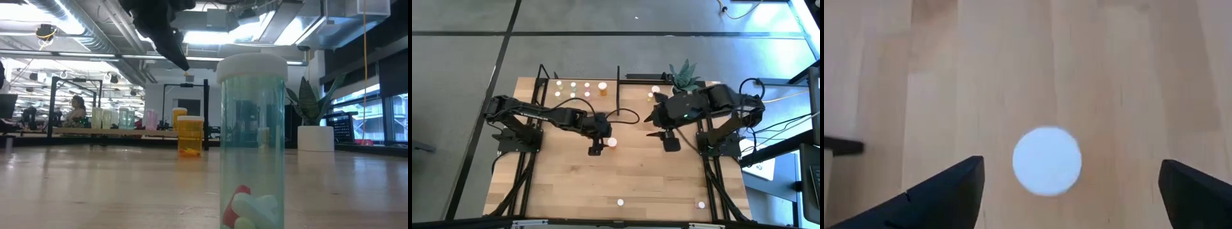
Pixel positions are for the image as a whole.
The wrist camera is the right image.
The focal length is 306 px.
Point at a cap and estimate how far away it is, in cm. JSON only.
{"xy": [1047, 160], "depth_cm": 19.7}
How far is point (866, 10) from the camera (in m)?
0.313
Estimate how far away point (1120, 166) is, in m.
0.260
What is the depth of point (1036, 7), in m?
0.301
